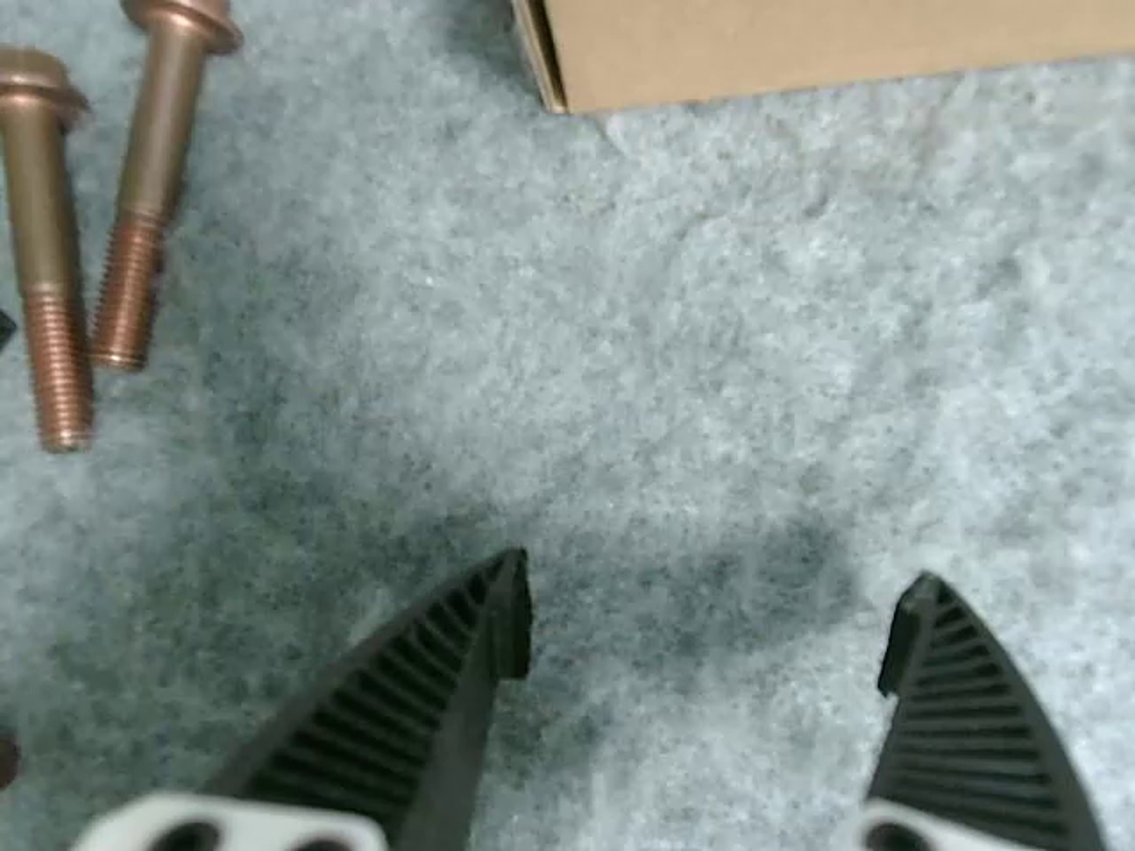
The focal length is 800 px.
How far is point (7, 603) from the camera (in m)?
0.15
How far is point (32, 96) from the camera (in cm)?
14.6
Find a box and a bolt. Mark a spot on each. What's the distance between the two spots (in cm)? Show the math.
Box: at (600, 54), depth: about 13.0 cm
Bolt: at (41, 105), depth: about 14.8 cm
Gap across the image: about 10.3 cm
Depth gap = 14.8 - 13.0 = 1.8 cm
Distance = sqrt(gap across the image^2 + depth gap^2) = sqrt(10.3^2 + 1.8^2) = 10.5 cm
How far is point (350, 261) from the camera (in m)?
0.15
